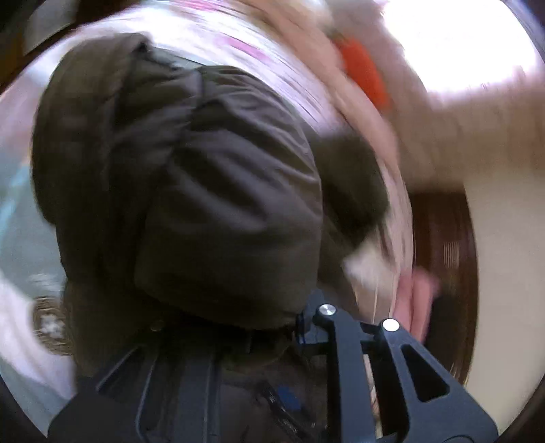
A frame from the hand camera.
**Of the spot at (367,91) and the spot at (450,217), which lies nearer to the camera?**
The spot at (367,91).

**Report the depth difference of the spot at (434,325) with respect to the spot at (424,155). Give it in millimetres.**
Roughly -602 millimetres.

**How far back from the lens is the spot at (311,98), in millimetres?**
Roughly 661 millimetres.

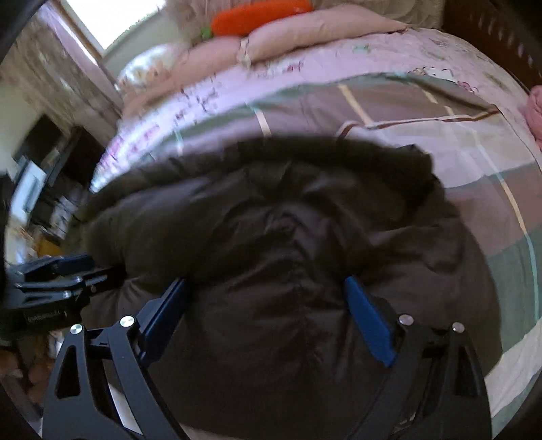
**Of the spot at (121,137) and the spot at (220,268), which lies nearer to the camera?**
The spot at (220,268).

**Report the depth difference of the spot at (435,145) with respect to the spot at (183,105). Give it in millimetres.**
Roughly -343 millimetres.

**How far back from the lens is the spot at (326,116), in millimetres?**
Roughly 334 millimetres.

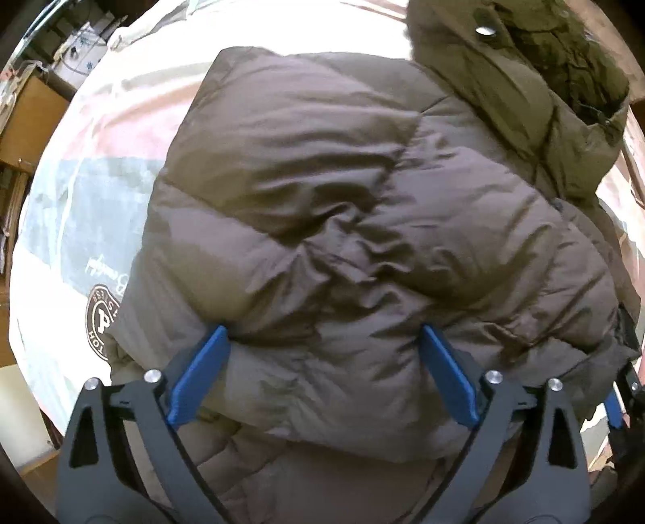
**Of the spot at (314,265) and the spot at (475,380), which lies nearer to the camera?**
The spot at (475,380).

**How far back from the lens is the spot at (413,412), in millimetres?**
Roughly 94 millimetres.

